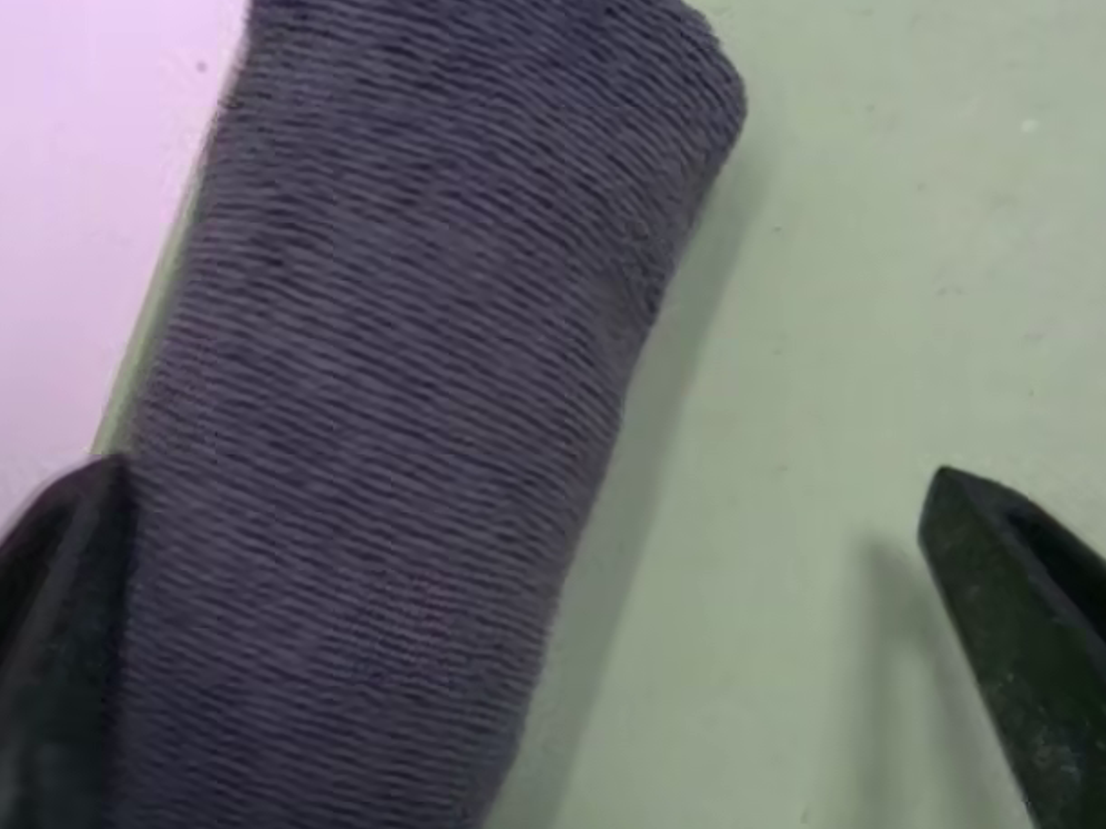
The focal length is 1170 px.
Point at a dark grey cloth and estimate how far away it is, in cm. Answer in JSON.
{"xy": [486, 107], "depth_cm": 12.0}
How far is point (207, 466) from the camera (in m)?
0.12
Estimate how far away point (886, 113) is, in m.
0.15
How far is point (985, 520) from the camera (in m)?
0.11
